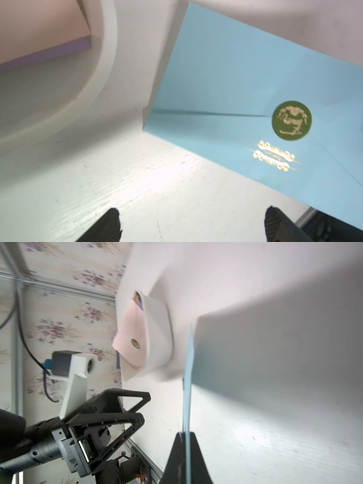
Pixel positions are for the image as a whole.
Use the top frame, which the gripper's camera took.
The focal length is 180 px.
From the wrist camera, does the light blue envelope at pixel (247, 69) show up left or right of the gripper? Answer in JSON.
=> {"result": "right"}
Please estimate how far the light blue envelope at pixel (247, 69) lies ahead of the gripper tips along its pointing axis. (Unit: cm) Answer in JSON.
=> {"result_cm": 8.6}
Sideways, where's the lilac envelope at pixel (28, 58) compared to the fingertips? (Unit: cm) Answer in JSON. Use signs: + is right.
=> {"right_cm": -10.5}
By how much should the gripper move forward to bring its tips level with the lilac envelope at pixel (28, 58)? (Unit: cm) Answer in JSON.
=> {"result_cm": 5.2}
